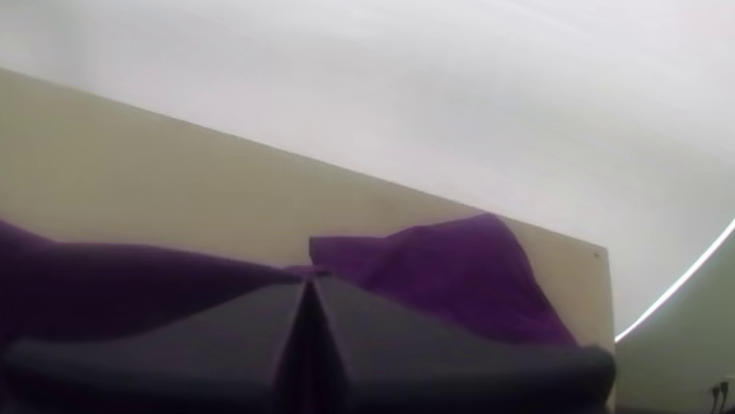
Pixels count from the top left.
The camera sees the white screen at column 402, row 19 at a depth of 0.524 m.
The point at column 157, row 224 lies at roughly 0.446 m from the camera.
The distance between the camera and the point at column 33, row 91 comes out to 0.567 m.
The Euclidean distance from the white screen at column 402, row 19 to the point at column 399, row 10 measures 0.013 m.
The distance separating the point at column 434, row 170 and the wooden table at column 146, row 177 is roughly 0.429 m.
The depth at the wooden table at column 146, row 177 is 0.489 m.
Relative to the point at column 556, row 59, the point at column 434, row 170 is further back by 0.190 m.
